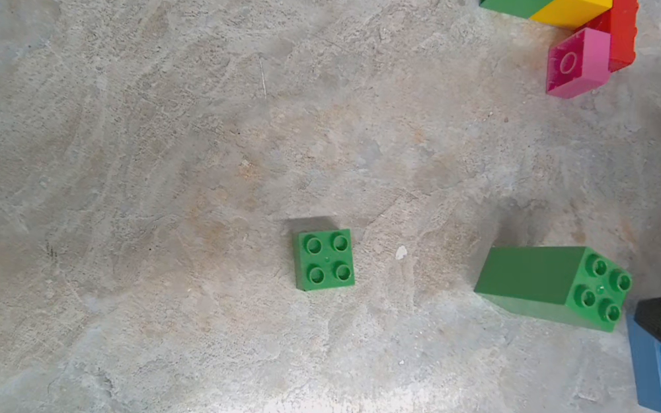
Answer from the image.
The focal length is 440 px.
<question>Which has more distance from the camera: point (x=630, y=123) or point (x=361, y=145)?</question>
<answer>point (x=630, y=123)</answer>
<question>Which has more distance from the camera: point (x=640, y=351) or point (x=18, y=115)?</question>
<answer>point (x=640, y=351)</answer>
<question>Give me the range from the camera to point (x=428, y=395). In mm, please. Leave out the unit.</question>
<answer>285</answer>
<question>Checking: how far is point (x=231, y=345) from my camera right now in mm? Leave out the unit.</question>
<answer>253</answer>
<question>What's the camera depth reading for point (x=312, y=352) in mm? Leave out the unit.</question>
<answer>266</answer>
